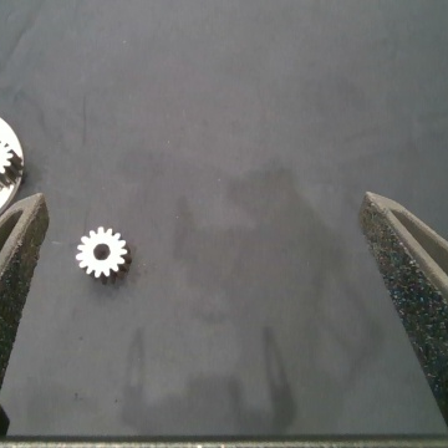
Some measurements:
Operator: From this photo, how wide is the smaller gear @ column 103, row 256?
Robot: Just about 42 millimetres.
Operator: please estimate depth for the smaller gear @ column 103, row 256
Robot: Looks like 347 millimetres.
